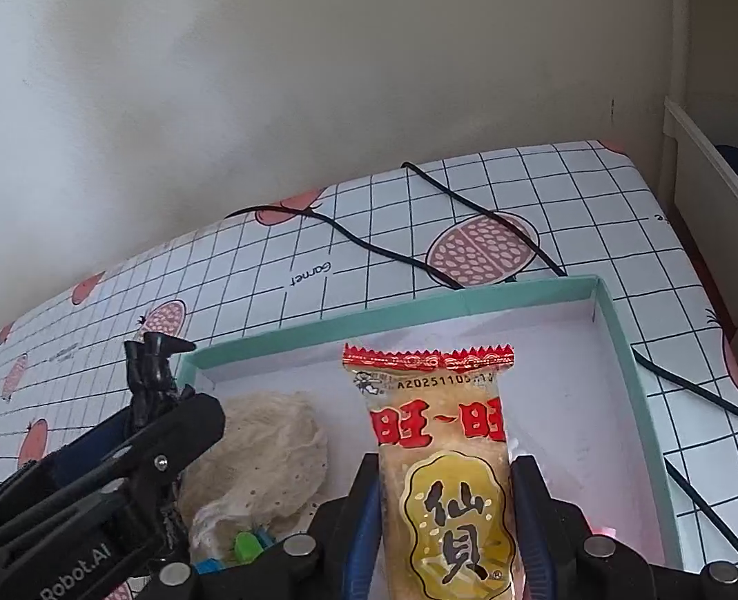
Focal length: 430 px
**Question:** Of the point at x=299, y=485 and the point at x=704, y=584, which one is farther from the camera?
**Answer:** point at x=299, y=485

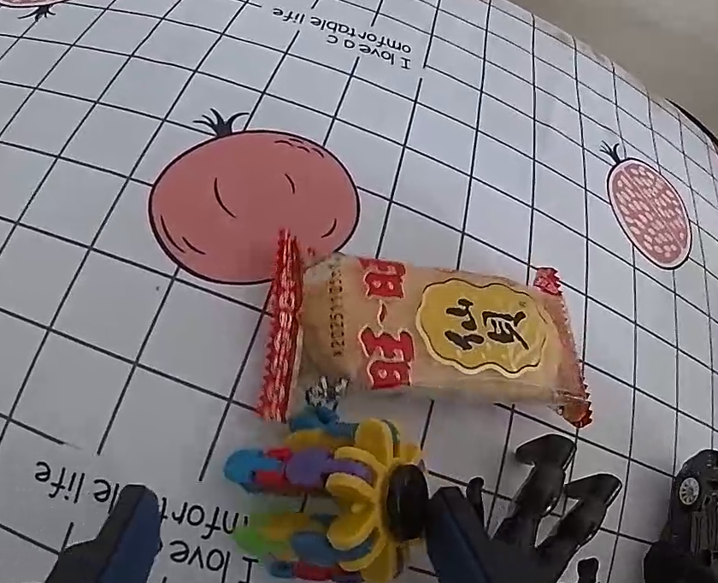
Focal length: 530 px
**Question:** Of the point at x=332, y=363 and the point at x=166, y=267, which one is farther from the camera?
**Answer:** point at x=166, y=267

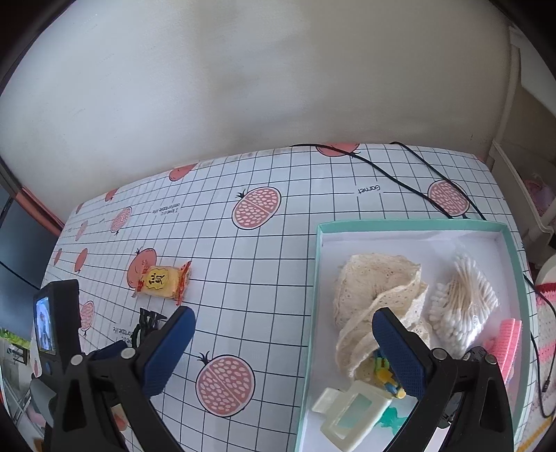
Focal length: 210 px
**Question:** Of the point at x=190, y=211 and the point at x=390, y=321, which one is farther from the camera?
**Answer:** point at x=190, y=211

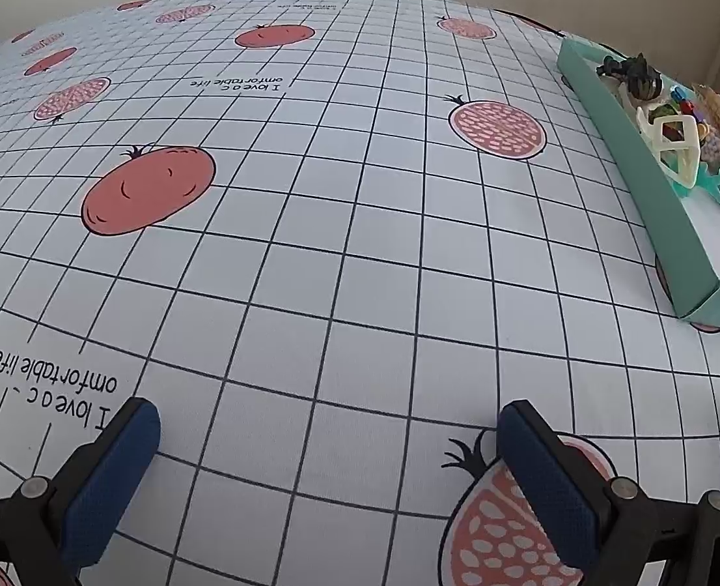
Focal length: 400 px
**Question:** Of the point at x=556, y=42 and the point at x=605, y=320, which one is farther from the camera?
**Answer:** point at x=556, y=42

